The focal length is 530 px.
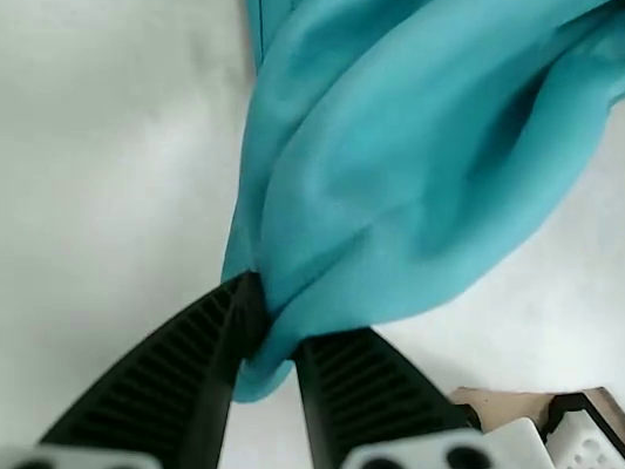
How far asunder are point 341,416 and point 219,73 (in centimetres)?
16.4

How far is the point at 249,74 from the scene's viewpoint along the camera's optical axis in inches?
8.51

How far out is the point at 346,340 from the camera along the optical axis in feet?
0.372

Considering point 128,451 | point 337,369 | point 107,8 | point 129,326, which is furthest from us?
point 129,326

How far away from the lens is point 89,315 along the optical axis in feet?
0.854

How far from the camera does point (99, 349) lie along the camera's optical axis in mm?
267

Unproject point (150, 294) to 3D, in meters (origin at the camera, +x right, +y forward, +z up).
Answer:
(-0.078, 0.254, -0.029)

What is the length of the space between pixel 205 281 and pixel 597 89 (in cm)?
17.8

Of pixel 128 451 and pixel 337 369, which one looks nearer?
pixel 128 451

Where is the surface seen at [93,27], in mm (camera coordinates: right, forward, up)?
(-90, 212, 85)

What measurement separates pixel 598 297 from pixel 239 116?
179 millimetres

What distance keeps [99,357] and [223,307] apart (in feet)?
0.586

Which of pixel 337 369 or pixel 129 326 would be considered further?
pixel 129 326

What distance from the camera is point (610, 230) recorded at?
233mm

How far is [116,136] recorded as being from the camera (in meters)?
0.228

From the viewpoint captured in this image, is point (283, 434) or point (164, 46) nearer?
point (164, 46)

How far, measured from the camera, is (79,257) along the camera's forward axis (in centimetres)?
24.9

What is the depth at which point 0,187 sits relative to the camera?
238 mm

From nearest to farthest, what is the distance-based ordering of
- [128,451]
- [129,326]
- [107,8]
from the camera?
[128,451], [107,8], [129,326]

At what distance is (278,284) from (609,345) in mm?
192

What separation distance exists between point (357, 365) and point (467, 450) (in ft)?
0.097

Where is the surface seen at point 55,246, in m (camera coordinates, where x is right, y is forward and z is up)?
(-0.121, 0.248, -0.006)

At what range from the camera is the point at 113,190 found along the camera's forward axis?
0.237 metres
